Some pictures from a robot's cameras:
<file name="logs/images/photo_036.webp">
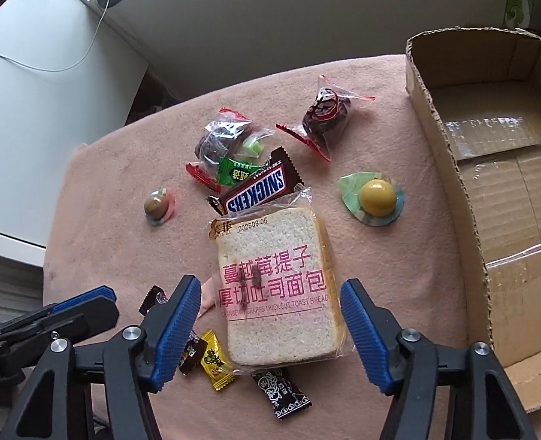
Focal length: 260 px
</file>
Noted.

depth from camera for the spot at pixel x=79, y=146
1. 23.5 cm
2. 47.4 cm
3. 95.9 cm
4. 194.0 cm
2.

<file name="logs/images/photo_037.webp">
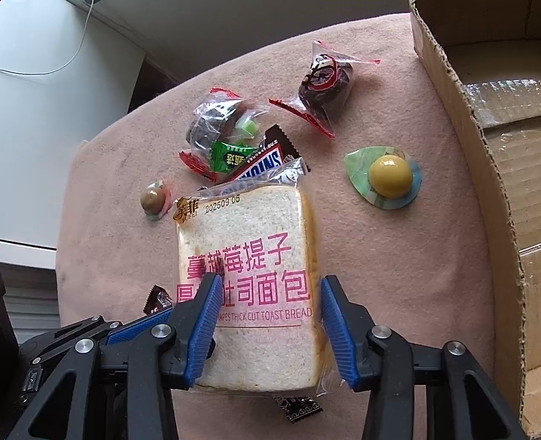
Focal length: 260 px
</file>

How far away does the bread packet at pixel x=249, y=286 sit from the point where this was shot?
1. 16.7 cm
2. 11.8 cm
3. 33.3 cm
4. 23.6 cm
2.

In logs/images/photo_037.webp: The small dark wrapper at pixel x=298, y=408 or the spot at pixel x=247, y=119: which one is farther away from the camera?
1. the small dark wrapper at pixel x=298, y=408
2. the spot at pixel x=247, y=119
2.

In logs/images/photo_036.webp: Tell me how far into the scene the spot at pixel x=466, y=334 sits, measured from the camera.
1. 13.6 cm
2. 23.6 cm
1.

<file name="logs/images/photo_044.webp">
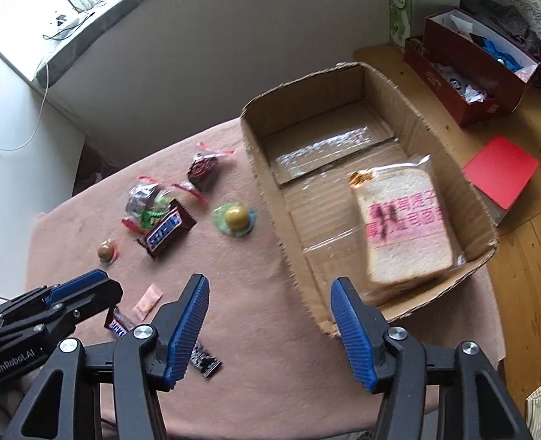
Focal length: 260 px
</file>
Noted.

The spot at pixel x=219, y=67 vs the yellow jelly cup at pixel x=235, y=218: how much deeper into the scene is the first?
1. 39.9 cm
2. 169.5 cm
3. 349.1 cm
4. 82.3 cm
1.

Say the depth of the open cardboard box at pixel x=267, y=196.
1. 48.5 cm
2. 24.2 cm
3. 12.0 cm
2.

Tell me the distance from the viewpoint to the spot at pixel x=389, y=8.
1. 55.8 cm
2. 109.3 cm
1.

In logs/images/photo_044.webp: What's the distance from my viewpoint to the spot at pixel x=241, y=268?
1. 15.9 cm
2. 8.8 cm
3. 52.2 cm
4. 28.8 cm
4.

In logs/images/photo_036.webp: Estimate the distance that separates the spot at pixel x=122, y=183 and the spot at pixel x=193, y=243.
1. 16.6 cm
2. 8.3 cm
1.

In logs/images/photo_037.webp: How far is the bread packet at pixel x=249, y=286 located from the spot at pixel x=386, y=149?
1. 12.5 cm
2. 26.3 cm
1.

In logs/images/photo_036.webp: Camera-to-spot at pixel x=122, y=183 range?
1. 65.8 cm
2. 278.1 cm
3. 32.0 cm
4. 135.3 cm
3.

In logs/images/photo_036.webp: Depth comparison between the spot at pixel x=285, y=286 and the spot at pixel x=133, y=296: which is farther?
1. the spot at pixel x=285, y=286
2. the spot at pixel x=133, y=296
2.

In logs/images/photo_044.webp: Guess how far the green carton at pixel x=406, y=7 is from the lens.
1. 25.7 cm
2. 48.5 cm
2.

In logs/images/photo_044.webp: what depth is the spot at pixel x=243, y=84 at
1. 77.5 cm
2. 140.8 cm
1.

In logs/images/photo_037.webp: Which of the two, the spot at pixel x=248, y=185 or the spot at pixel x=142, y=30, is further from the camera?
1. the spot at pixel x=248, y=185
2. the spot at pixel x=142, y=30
2.

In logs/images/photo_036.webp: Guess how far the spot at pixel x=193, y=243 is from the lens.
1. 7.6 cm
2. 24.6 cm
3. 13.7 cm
2.

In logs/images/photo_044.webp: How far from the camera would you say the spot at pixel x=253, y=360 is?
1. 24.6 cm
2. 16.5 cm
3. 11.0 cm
1.

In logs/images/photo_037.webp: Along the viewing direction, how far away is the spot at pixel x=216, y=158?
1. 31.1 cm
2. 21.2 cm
2.

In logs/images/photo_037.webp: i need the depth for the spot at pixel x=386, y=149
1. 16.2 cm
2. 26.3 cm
1.

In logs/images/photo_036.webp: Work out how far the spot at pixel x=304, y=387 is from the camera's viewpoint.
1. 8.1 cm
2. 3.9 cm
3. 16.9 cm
3.

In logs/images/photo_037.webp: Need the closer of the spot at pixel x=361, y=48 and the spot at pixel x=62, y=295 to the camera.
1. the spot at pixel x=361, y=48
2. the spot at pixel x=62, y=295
1.

